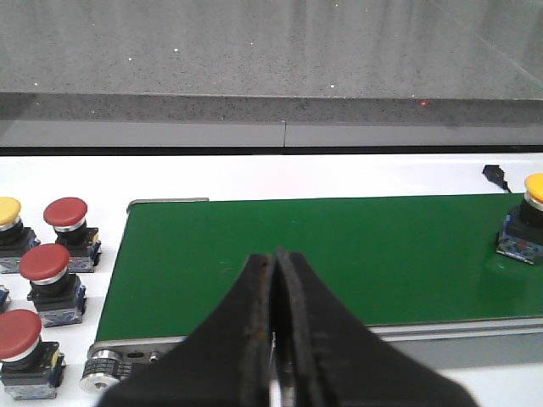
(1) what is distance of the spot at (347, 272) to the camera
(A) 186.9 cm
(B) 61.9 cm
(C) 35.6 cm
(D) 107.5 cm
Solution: C
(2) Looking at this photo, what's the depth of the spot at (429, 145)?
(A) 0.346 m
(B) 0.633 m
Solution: B
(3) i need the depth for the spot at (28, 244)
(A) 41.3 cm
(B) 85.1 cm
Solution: A
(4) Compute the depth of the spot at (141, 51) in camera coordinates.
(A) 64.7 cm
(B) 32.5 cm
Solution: A
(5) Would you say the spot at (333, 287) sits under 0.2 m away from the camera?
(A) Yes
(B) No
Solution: B
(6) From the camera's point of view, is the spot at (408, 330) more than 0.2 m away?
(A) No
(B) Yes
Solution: B
